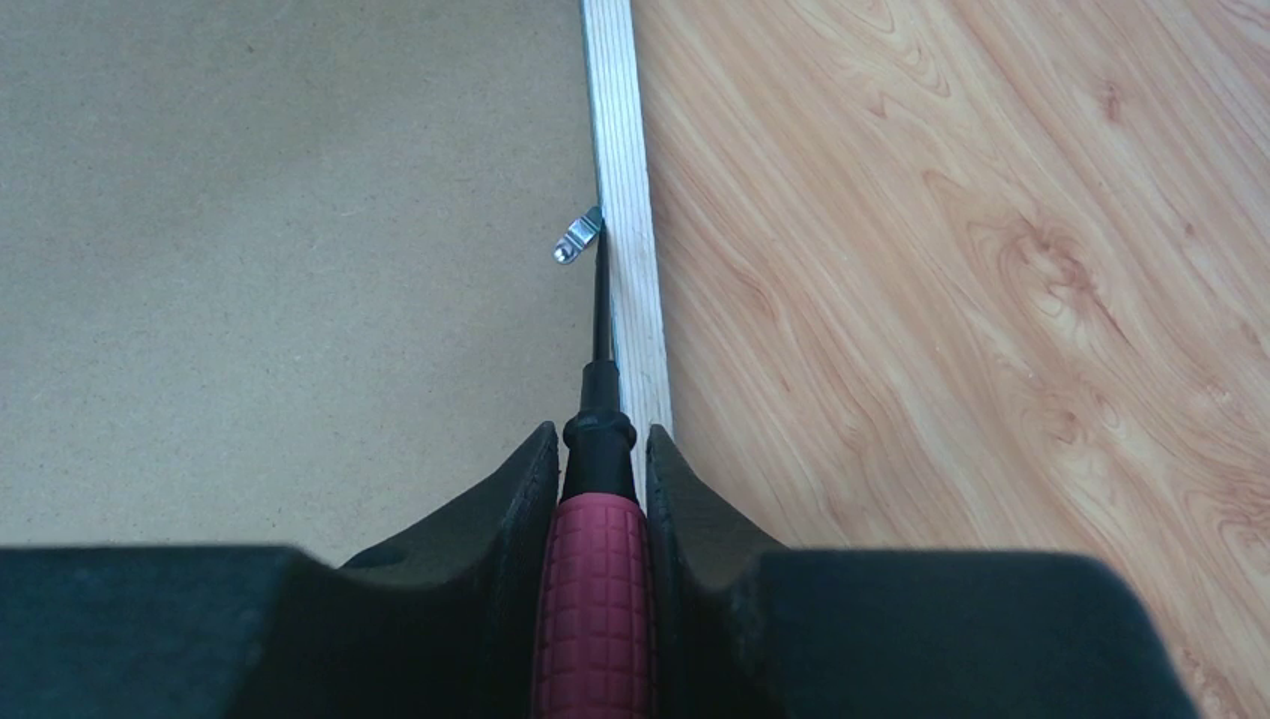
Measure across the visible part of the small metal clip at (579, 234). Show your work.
Actual span: about 2.1 cm
Opposite edges: (555, 259), (601, 213)
Span in pixels = sqrt((601 - 555)^2 + (259 - 213)^2) = 65 px
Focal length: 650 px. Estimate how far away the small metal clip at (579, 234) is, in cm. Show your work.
Distance = focal length * actual span / span in pixels = 650 * 2.1 / 65 = 21.0 cm
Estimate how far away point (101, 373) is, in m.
0.193
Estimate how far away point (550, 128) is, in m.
0.215
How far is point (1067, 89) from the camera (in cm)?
24.4
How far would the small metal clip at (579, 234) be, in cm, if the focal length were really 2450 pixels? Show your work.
Distance = focal length * actual span / span in pixels = 2450 * 2.1 / 65 = 79.2 cm
